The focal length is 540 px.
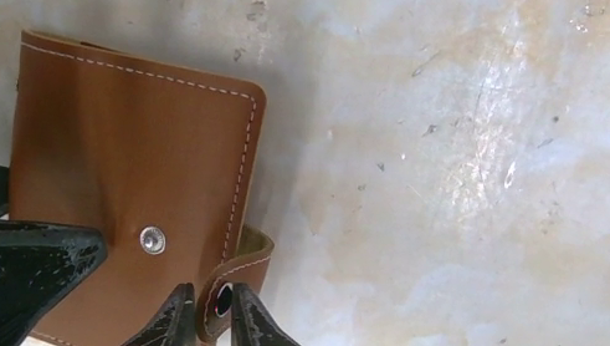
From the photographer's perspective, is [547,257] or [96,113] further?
[547,257]

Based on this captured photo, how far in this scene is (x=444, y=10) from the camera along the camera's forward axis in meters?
0.156

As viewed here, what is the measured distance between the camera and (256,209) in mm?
176

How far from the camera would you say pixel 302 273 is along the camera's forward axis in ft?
0.596

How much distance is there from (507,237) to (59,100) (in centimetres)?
14.2

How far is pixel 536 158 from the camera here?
16.6 centimetres

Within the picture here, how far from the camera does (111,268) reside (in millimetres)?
165

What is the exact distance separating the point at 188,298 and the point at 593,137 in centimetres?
12.1

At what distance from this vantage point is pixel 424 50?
0.160 m

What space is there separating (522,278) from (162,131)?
0.393 ft

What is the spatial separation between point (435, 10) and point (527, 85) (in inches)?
1.30

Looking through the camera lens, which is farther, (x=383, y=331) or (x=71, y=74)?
(x=383, y=331)

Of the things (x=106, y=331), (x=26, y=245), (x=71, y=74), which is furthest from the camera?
(x=106, y=331)

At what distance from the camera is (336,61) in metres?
0.162

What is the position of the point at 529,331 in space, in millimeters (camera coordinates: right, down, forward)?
(72, 52, 182)

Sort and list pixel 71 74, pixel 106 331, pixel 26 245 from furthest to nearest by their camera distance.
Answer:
pixel 106 331 > pixel 71 74 > pixel 26 245

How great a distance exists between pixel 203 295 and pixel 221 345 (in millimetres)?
50

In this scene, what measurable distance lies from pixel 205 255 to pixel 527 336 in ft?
0.356

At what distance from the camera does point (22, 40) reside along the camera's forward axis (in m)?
0.153

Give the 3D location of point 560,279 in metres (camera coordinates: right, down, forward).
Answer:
(0.078, 0.033, 0.176)

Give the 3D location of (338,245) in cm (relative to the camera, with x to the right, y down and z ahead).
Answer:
(1.0, 2.4, 17.8)

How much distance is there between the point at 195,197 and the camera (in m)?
0.153

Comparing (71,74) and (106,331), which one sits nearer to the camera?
(71,74)
